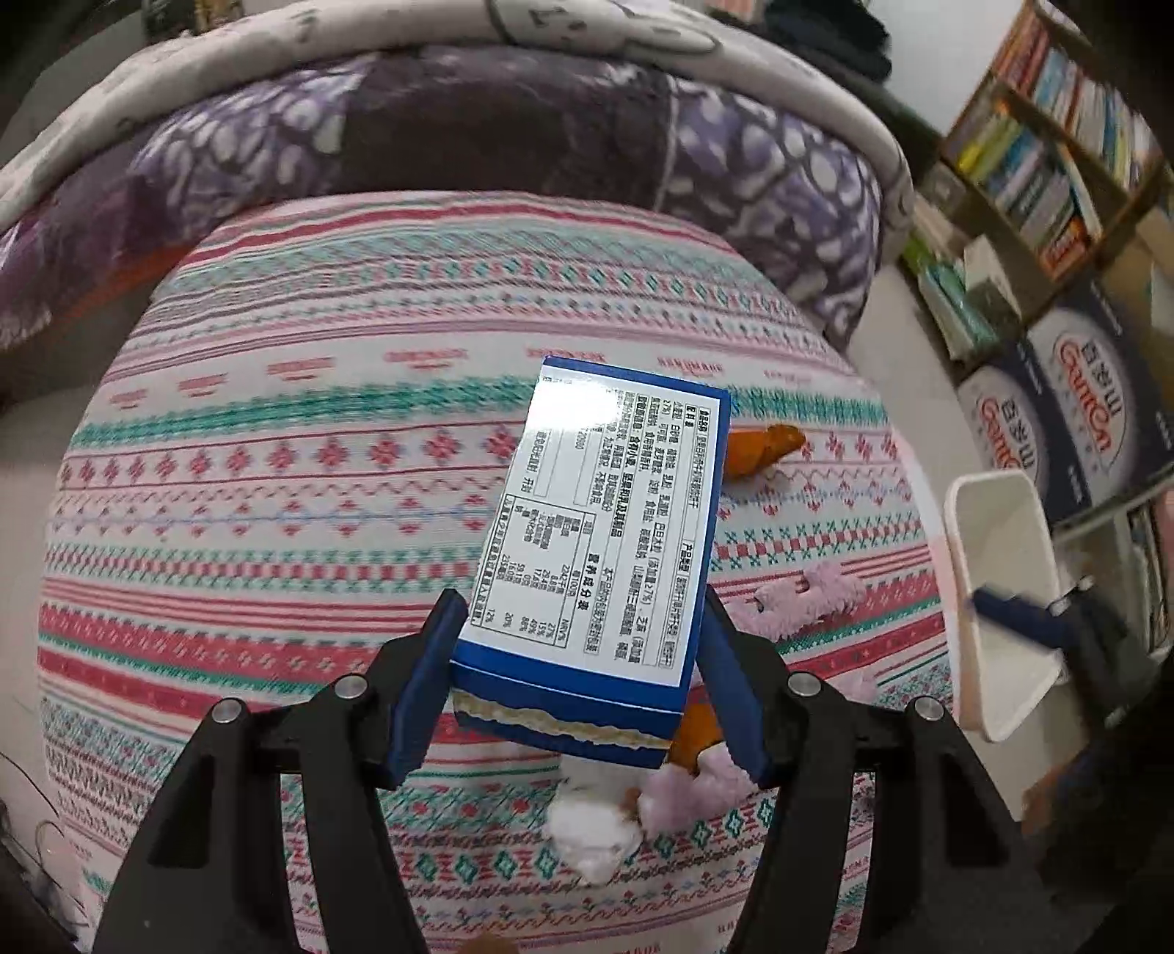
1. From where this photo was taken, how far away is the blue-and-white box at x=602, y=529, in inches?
Maybe 4.3in.
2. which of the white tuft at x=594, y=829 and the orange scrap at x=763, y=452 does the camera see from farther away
That's the orange scrap.
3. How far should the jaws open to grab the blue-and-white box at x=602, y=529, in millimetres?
I'd say 53mm.
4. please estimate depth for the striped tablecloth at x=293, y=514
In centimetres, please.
Estimated at 18.2cm.
